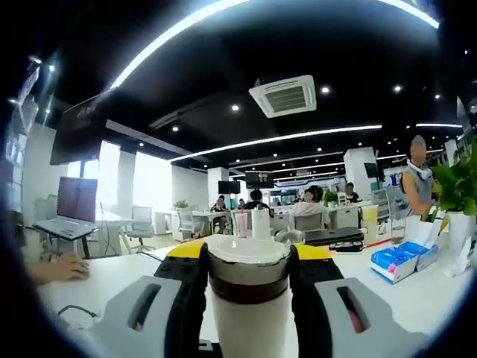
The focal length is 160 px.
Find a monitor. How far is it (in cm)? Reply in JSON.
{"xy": [256, 179], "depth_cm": 306.6}
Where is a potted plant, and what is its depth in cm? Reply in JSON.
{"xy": [330, 197], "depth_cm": 275.1}
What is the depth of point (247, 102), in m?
2.870
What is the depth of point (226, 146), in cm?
442.8
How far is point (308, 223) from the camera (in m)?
1.808
